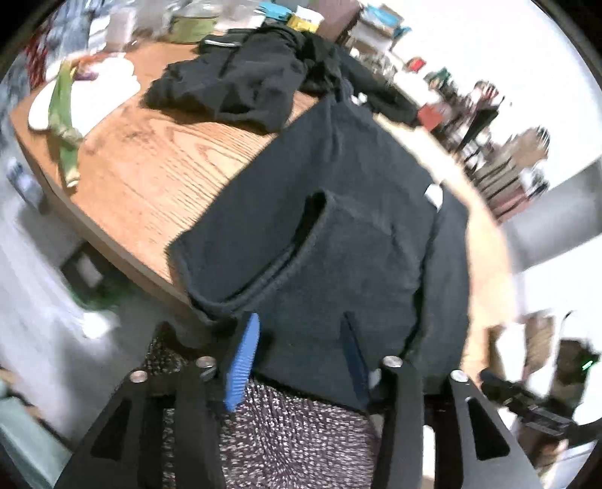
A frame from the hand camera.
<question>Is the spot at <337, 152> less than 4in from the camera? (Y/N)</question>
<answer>N</answer>
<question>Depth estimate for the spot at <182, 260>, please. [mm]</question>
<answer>Looks like 140mm.</answer>
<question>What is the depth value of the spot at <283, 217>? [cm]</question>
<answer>That's 18cm.</answer>
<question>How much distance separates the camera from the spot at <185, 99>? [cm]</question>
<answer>It's roughly 17cm from the lens.</answer>
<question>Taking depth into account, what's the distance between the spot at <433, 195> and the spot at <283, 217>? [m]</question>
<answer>My estimate is 0.25m.</answer>
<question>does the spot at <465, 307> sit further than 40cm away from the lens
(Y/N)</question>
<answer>N</answer>
